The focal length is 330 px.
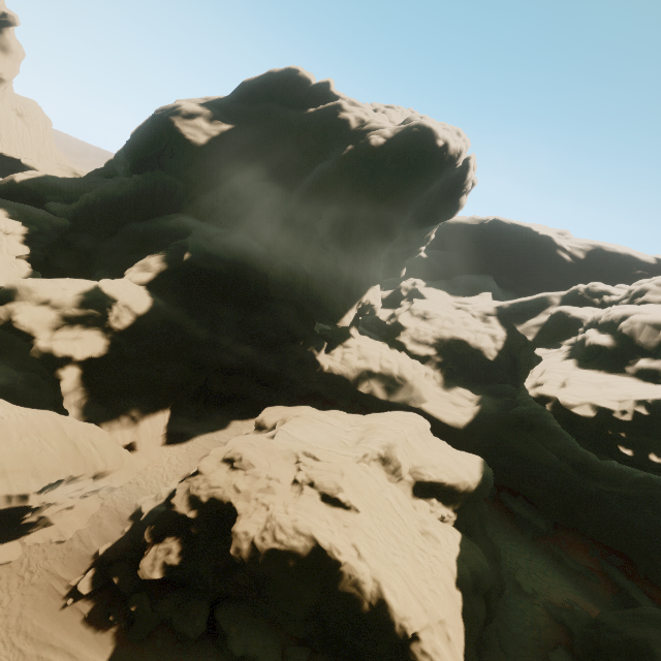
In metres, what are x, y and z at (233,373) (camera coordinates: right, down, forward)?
(-9.28, 4.12, 31.77)

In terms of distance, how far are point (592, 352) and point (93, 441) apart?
1523 inches

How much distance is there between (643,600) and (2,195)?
7925cm

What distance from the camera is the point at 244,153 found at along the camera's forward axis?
41781 millimetres

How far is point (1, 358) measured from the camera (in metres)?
26.1

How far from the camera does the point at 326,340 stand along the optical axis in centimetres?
4134

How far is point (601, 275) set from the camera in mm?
60594

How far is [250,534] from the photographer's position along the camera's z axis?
1577 centimetres

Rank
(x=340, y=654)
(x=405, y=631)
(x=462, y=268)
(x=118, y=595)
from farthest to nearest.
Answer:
1. (x=462, y=268)
2. (x=118, y=595)
3. (x=340, y=654)
4. (x=405, y=631)

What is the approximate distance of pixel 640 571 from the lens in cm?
2817

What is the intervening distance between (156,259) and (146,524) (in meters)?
21.6

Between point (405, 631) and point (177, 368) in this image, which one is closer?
point (405, 631)

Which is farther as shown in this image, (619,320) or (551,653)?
(619,320)

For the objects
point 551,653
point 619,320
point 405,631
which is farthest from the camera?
point 619,320

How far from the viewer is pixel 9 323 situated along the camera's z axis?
22.4 metres

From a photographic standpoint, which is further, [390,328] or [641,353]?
[390,328]

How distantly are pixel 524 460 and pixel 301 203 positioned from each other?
35955 millimetres

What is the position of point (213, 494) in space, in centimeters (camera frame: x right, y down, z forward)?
(-646, 902, 1820)

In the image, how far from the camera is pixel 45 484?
18.0 metres

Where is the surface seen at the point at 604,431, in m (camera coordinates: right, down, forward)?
(15.91, 5.84, 19.17)

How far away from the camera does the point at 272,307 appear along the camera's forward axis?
3303 cm

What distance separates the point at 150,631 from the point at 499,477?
1201 inches

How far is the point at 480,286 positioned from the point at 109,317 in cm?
5406
